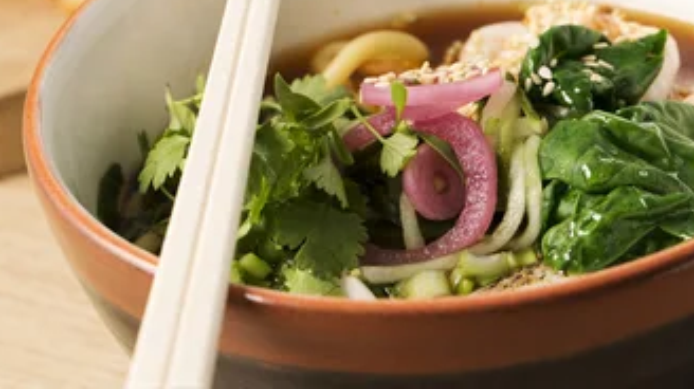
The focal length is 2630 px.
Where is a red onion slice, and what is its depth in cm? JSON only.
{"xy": [472, 195], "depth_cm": 46.6}
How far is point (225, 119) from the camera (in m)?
0.452
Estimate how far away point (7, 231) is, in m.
0.577
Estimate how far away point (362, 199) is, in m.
0.466
